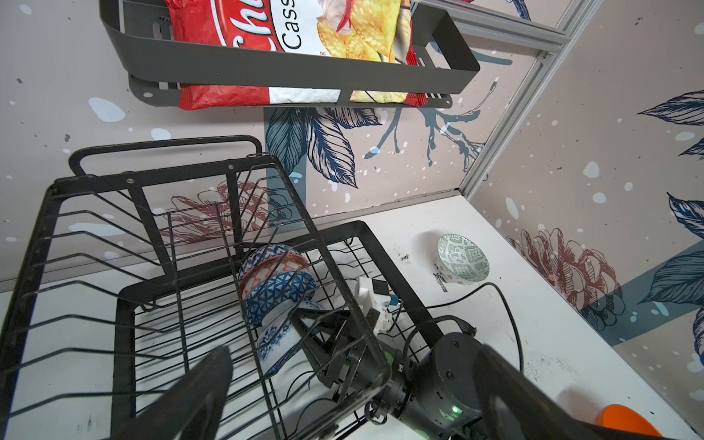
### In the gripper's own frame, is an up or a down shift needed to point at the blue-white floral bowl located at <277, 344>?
down

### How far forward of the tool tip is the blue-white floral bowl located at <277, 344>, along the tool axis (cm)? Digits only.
13.9

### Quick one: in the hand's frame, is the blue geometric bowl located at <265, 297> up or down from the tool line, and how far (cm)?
down 16.1

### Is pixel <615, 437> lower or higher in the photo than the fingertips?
lower

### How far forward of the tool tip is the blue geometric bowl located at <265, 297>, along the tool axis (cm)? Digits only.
19.8

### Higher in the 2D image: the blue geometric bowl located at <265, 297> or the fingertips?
the blue geometric bowl located at <265, 297>

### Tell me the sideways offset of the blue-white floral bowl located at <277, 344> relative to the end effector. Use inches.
left 3.4

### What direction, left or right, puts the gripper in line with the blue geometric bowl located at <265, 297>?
left

